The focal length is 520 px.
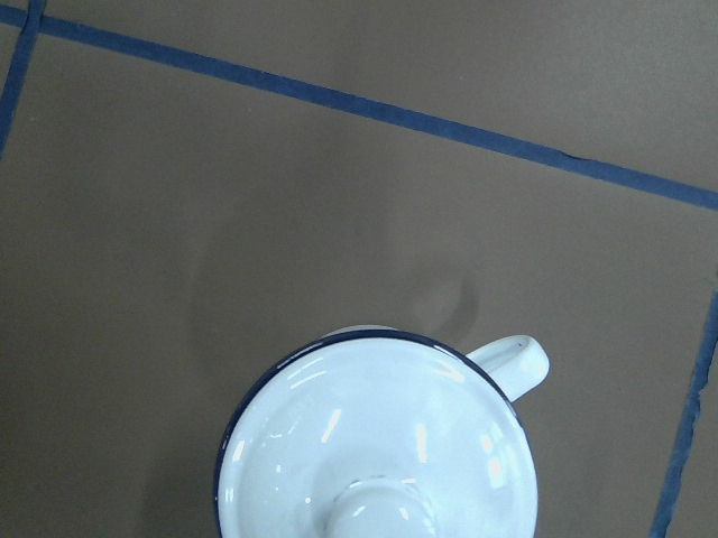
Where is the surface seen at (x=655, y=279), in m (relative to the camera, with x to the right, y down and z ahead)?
(0.160, 0.005, 0.281)

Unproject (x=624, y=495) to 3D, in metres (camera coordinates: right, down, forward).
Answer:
(0.144, 0.122, 0.281)

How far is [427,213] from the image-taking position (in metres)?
0.281

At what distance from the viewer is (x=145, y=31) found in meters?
0.281

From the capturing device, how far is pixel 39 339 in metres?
0.280

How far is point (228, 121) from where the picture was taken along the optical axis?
281mm

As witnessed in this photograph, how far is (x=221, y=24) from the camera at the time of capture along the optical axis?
28.1cm

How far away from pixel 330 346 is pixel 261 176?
13.7cm

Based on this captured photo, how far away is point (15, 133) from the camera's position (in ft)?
0.919

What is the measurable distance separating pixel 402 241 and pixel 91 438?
0.198 meters

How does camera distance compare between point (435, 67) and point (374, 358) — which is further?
point (435, 67)

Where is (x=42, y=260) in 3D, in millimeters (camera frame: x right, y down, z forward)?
(-171, -6, 280)

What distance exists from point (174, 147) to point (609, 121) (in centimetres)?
23.5

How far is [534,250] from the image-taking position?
0.921 feet

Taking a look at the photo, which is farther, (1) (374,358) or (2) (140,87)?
(2) (140,87)

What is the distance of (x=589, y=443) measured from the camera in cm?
28.1

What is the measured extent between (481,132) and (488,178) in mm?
25

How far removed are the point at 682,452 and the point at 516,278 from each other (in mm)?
131

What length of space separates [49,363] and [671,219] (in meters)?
0.344

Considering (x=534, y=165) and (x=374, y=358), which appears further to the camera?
(x=534, y=165)

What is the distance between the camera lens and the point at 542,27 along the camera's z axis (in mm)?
281
